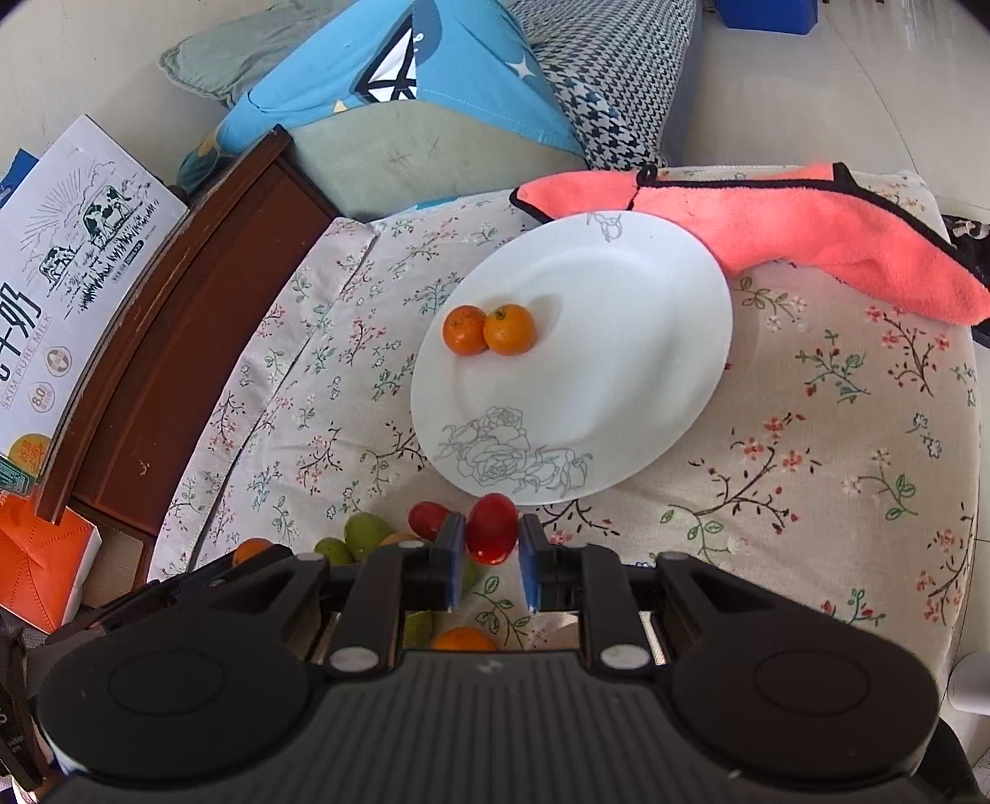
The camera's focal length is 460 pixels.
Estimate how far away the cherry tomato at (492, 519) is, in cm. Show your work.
Real size ≈ 2.2 cm
Opposite edges: (490, 565), (494, 494)
Size in pixels = √((494 - 490)² + (565 - 494)²) = 71 px
Depth = focal length × real size / size in pixels = 460 × 2.2 / 71 = 14.3 cm
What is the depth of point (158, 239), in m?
0.386
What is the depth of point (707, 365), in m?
0.199
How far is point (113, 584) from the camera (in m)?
0.417
